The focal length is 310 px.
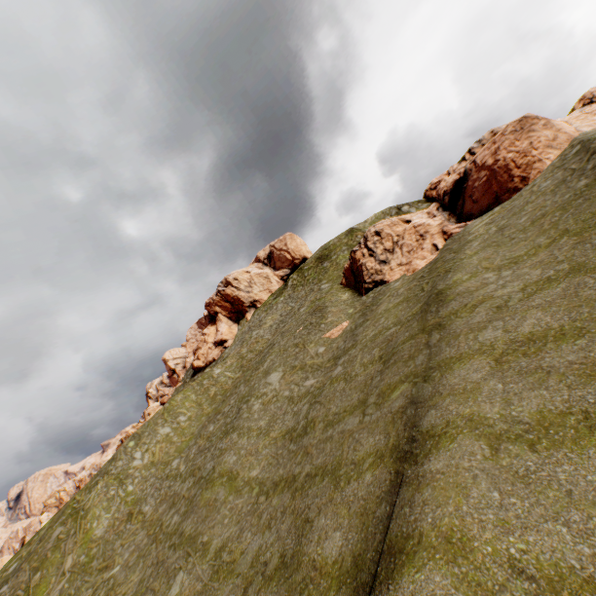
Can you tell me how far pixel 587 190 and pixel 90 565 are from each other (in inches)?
1412

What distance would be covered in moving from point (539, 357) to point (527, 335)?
1217mm

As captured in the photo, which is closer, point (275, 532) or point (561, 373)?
point (561, 373)

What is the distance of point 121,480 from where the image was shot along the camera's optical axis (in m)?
27.2

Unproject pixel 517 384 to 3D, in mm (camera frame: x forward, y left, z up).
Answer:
(8129, -5775, -2274)

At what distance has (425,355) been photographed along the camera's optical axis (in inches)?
505

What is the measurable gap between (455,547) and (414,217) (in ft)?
106

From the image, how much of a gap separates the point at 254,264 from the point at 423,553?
221 ft

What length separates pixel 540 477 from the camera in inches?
233

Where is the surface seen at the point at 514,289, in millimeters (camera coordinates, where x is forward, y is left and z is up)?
(12051, -8451, 312)

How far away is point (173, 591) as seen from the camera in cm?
1353

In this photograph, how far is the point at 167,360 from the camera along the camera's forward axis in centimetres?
7449

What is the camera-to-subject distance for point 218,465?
20.7 m

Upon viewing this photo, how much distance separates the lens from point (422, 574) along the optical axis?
551 centimetres

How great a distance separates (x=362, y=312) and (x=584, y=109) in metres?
46.7

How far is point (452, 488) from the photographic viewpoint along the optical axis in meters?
6.65

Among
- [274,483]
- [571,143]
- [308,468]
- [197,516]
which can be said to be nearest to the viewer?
[308,468]

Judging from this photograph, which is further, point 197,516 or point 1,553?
point 1,553

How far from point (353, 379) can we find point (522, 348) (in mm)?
9564

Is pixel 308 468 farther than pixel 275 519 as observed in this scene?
Yes

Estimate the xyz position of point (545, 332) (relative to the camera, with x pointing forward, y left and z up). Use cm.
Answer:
(908, -729, -103)

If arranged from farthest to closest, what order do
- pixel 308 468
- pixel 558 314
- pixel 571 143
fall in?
pixel 571 143, pixel 308 468, pixel 558 314

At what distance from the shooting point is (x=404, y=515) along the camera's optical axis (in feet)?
23.5
